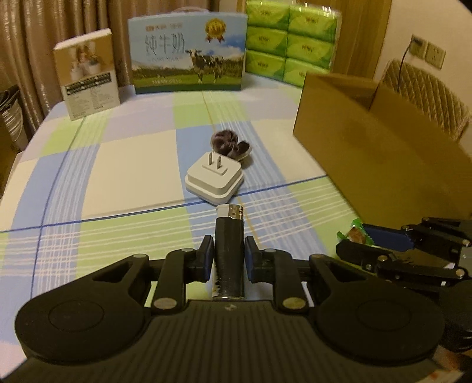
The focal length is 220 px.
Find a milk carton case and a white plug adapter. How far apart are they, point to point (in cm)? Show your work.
Milk carton case: pixel (192, 51), depth: about 42.5 cm
White plug adapter: pixel (215, 177), depth: about 26.6 cm
Offset across the image: about 30.4 cm
Depth offset = 42.5 - 26.6 = 15.9 cm
Straight-line distance = sqrt(offset across the image^2 + depth offset^2) = sqrt(30.4^2 + 15.9^2) = 34.3 cm
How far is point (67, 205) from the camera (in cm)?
24.9
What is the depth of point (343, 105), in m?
0.249
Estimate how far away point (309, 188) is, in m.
0.305
